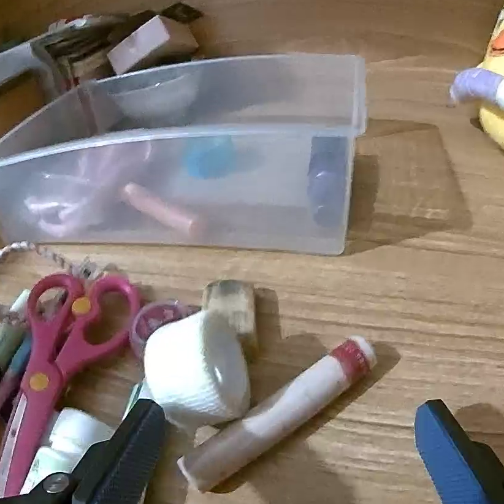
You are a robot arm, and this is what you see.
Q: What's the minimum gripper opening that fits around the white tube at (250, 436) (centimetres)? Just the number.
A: 1.5
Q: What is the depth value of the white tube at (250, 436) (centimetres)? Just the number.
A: 12.3
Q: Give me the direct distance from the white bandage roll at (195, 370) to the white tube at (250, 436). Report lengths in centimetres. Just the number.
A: 3.0
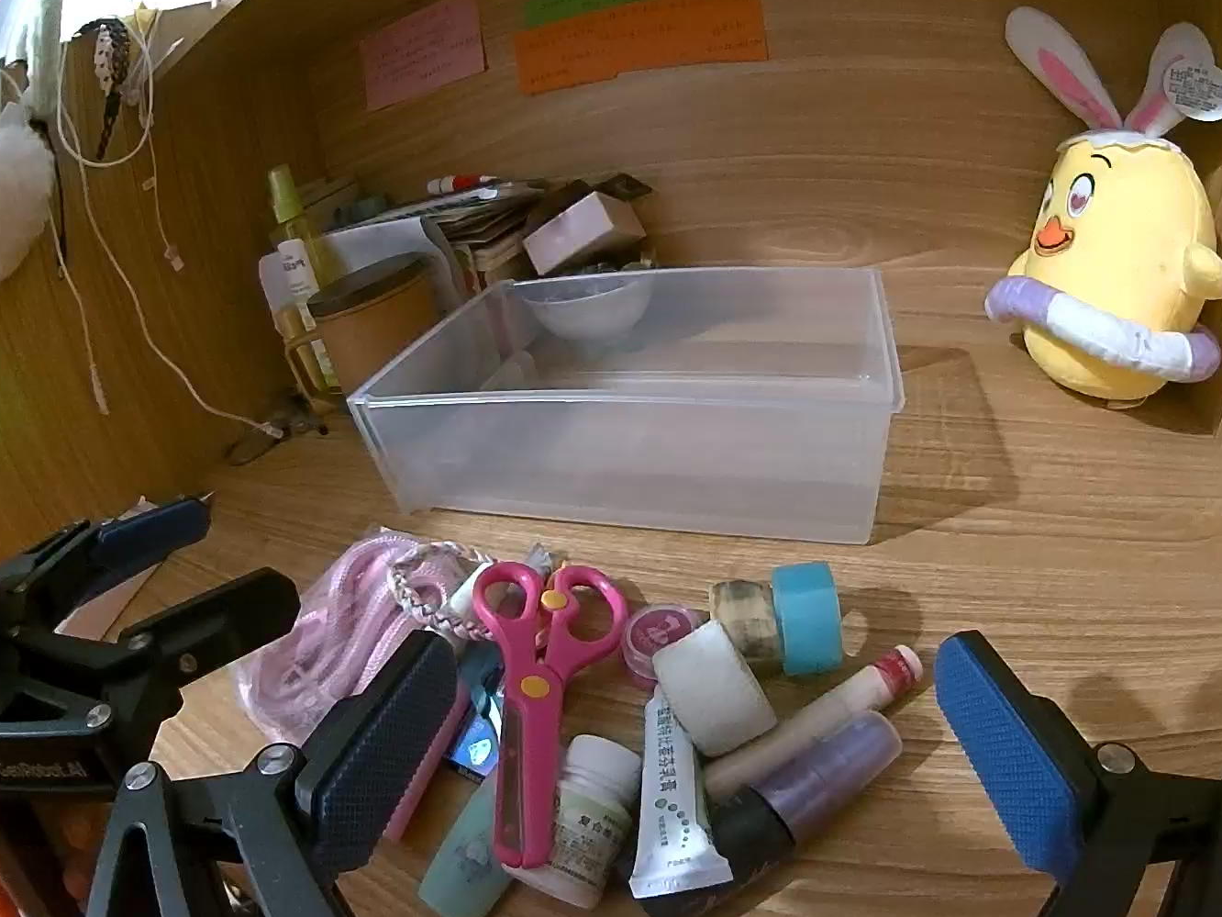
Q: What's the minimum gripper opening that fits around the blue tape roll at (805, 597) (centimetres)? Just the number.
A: 2.0
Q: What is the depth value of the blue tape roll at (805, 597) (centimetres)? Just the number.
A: 17.6
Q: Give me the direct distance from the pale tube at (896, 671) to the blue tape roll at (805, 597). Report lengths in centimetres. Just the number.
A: 4.1
